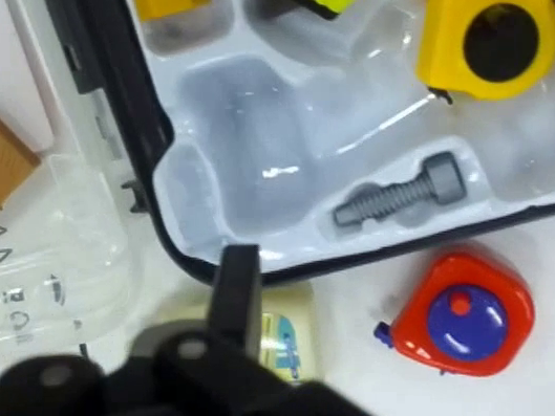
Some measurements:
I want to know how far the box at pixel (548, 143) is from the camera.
0.298 m.
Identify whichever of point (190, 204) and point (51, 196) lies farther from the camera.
Point (51, 196).
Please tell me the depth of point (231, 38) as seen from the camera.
0.297 m.
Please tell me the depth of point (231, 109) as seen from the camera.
0.330 m.
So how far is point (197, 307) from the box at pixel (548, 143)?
0.188 m.
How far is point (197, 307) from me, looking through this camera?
0.388 m.
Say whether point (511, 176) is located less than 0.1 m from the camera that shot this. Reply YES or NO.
NO.
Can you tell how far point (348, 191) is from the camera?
0.307 m.
